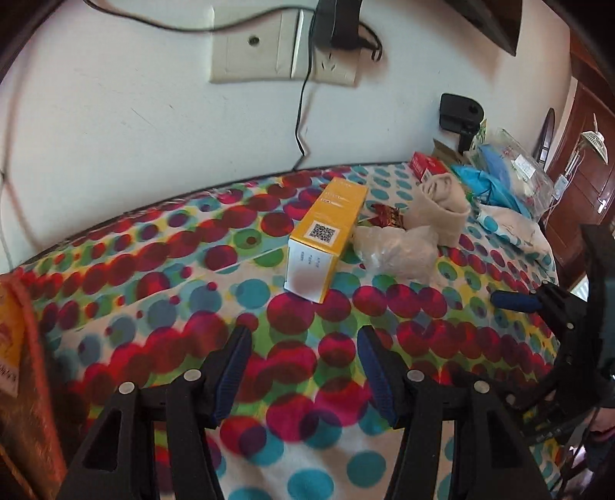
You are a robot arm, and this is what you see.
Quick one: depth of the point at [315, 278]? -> 145mm
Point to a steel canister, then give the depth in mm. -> not found
